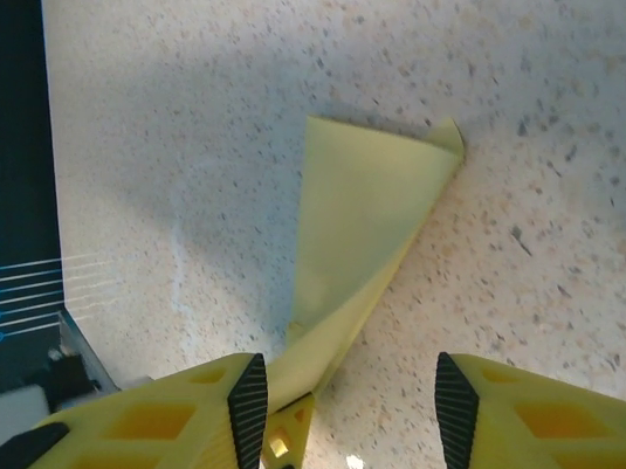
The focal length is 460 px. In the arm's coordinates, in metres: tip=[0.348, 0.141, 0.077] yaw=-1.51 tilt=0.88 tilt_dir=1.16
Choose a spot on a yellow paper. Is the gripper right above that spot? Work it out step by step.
Yellow paper: pixel (365, 214)
Where the gripper would land: (519, 300)
Error right in the picture ≈ -0.065 m
Error up in the picture ≈ 0.021 m
Picture right, in the arm's axes = (cos(yaw), sin(yaw)) = (cos(-1.51), sin(-1.51)) = (0.061, -0.998)
Picture up, in the arm's axes = (-sin(yaw), cos(yaw)) = (0.998, 0.061)
Move = error right * picture right + error up * picture up = -0.065 * (0.061, -0.998) + 0.021 * (0.998, 0.061) = (0.017, 0.066) m
Goal = tip + move = (0.348, 0.141) + (0.017, 0.066) = (0.365, 0.207) m
Distance to move = sqrt(0.017^2 + 0.066^2) = 0.068 m
Lined up (within 0.02 m)? 0.068 >= 0.02, so no
